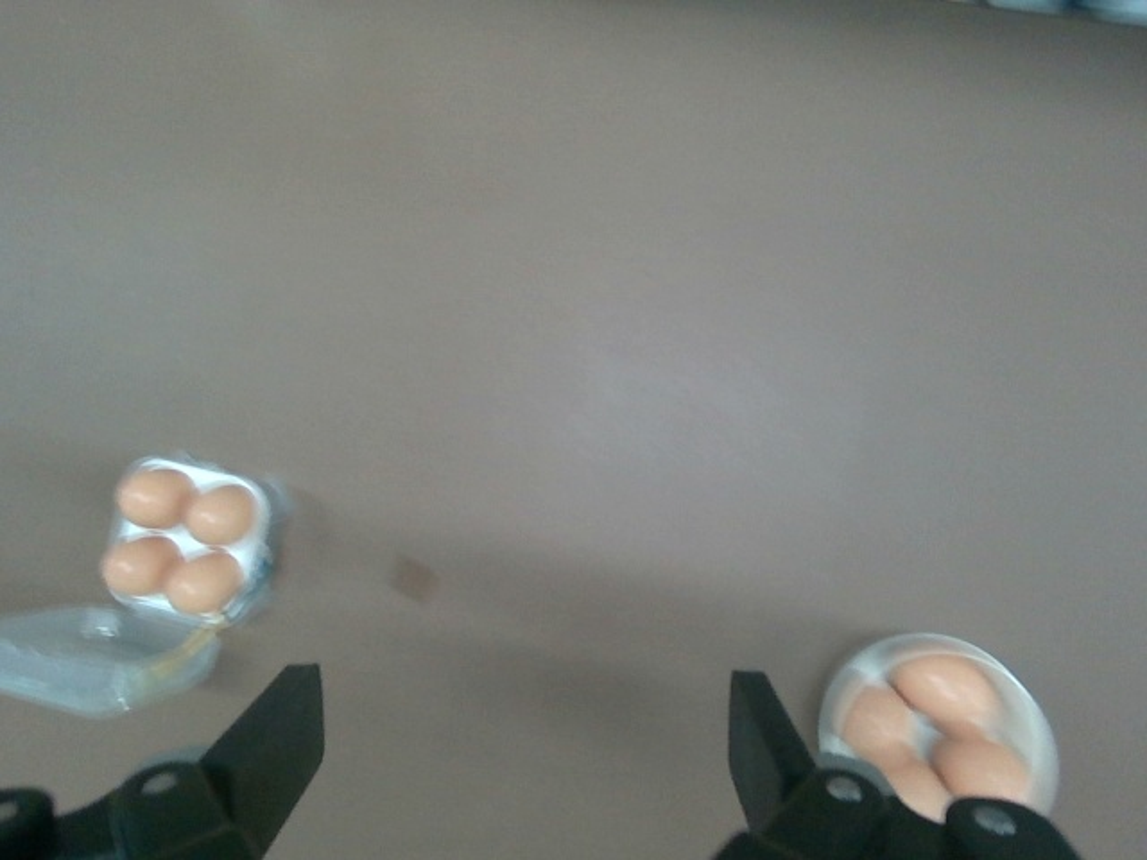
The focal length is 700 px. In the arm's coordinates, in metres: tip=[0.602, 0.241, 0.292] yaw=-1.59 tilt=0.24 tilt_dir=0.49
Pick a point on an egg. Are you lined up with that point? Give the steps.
Egg: at (153, 497)
Going straight down, the gripper lands at: (613, 566)
Offset right in the image ≈ -0.291 m
Offset up in the image ≈ 0.049 m
Image right, in the arm's axes = (cos(yaw), sin(yaw)) = (cos(-1.59), sin(-1.59)) = (-0.019, -1.000)
Image up, in the arm's axes = (-sin(yaw), cos(yaw)) = (1.000, -0.019)
Move = offset right * image right + offset up * image up = -0.291 * (-0.019, -1.000) + 0.049 * (1.000, -0.019) = (0.055, 0.290) m
New position = tip + move = (0.602, 0.241) + (0.055, 0.290) = (0.657, 0.531) m
Length of the move = sqrt(0.055^2 + 0.290^2) = 0.295 m
Lined up (within 0.02 m)? 0.295 >= 0.02, so no
